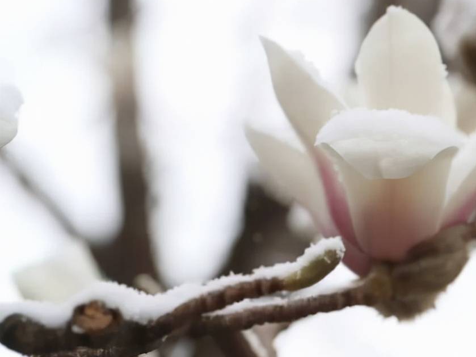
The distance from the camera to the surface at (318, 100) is 10.5 inches.
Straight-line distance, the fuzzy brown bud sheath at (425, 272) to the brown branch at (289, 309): 1.8 inches.
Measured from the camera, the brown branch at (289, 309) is 9.9 inches away.
